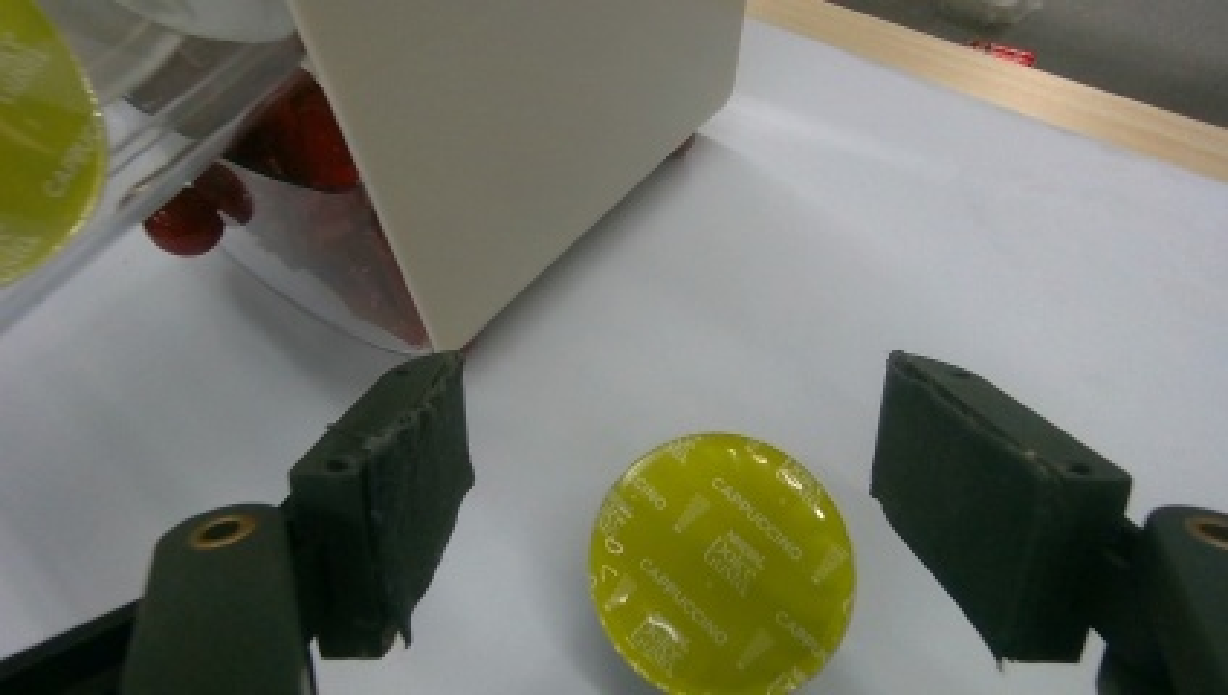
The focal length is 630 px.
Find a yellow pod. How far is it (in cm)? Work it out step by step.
Pixel: (725, 563)
Opposite edges: (589, 563), (852, 563)
Apparent size = 852 - 589 = 263 px
Physical size ~ 5.3 cm
Depth = focal length * physical size / apparent size = 630 * 5.3 / 263 = 12.7 cm
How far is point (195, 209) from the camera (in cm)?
15.5
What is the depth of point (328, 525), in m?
0.067
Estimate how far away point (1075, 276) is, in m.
0.215
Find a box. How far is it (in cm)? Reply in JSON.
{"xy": [537, 143], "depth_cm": 16.1}
